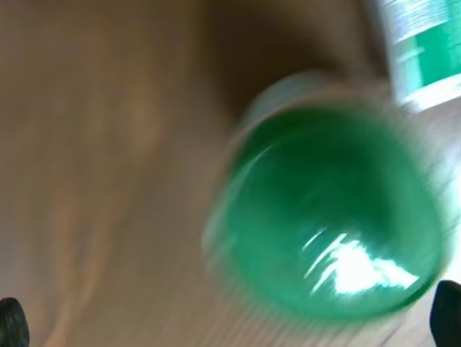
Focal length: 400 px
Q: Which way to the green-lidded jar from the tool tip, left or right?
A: right
